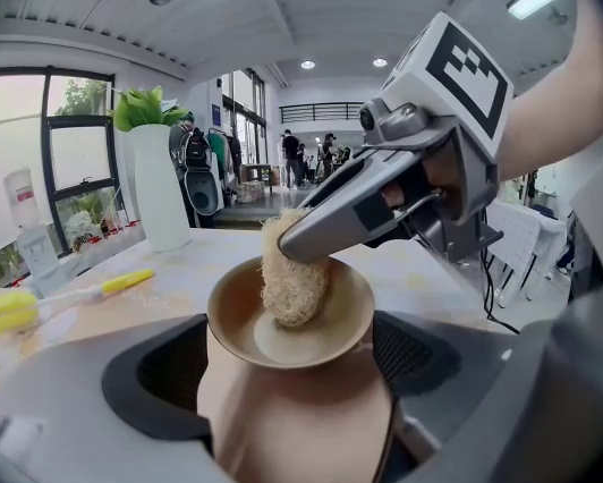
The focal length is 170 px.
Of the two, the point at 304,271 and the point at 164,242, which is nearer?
the point at 304,271

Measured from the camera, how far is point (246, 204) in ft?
10.739

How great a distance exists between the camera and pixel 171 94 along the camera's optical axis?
1.762 meters

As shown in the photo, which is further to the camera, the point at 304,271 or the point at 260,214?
the point at 260,214

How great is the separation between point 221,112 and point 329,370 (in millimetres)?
4680

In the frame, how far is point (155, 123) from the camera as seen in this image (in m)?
0.213

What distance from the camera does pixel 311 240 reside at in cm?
11.7

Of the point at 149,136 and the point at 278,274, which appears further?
the point at 149,136

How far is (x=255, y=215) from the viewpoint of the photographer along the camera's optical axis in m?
2.758

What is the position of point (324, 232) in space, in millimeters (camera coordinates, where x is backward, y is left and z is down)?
(-112, -15, -6)

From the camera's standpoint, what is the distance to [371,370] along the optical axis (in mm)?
108

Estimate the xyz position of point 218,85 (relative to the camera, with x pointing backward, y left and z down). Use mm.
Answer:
(-2752, 1884, -3579)

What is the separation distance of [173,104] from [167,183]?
0.580 ft

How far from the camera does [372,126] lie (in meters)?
0.117

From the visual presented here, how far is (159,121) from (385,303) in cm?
47.0

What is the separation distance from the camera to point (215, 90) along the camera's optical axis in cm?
272.1

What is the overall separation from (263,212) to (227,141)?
1.796 m
